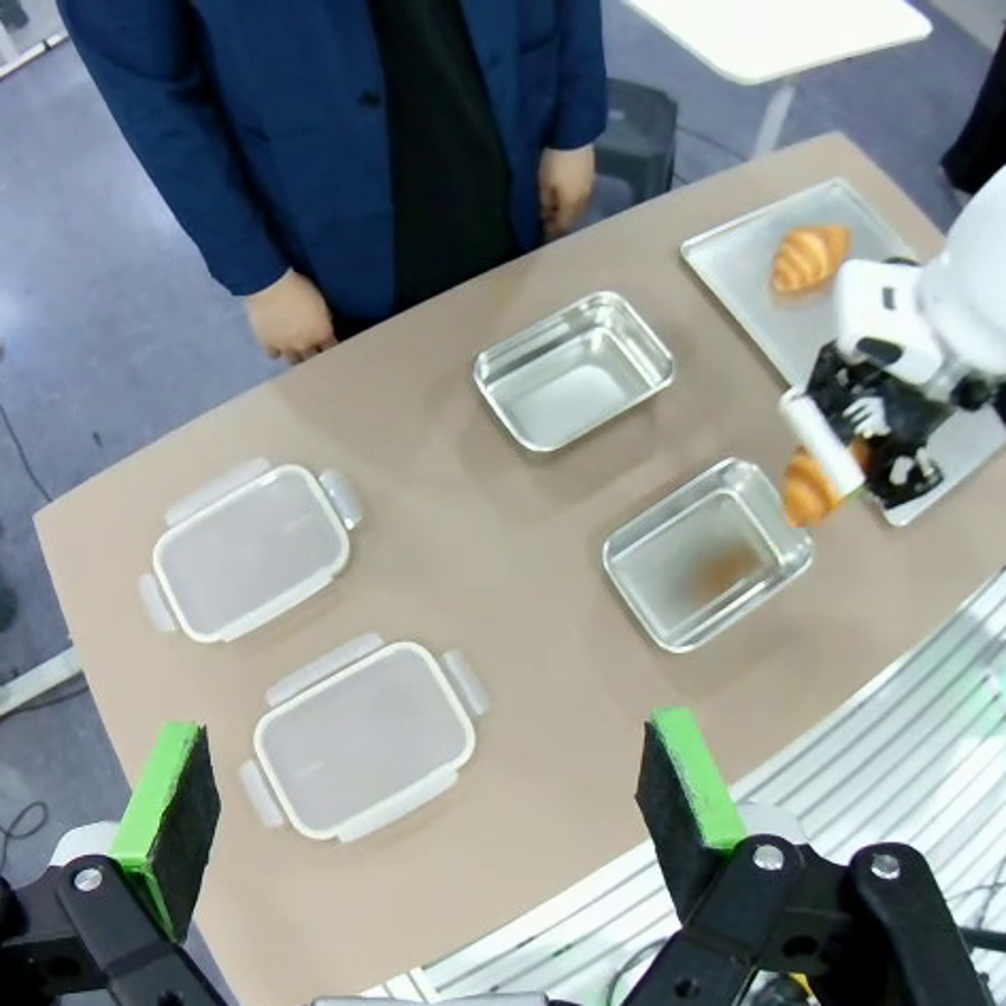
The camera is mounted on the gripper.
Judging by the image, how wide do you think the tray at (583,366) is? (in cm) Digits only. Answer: 12.3
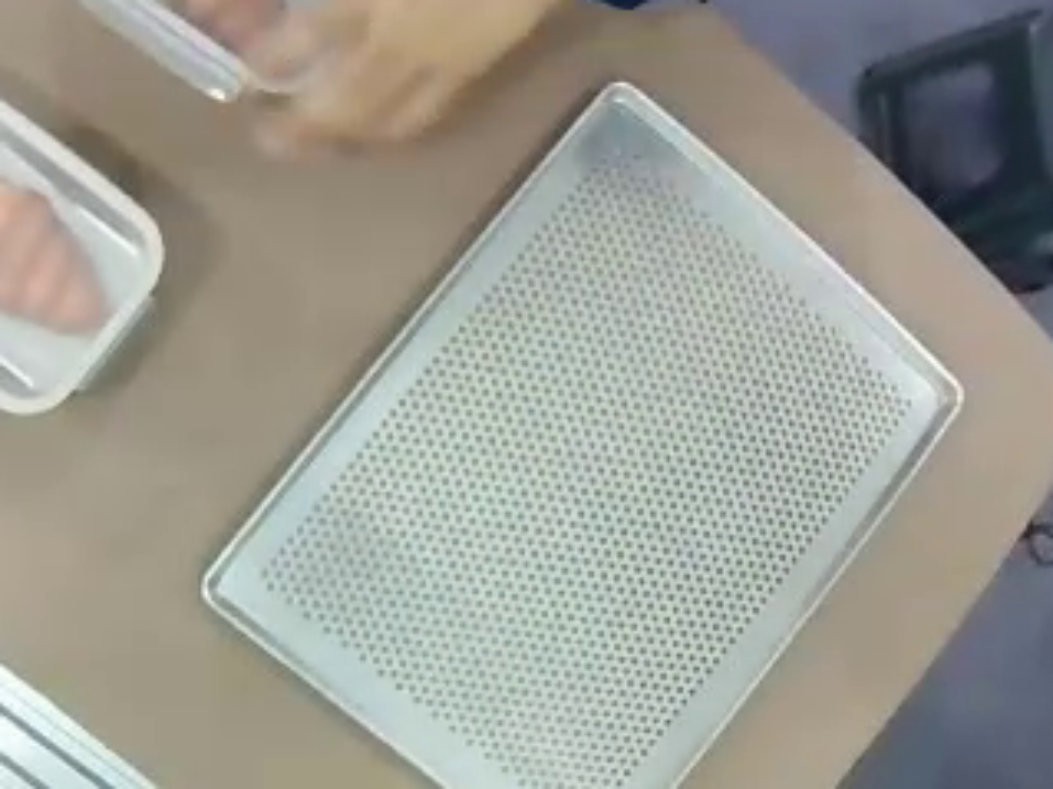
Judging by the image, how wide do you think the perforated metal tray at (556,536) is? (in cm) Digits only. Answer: 41.0
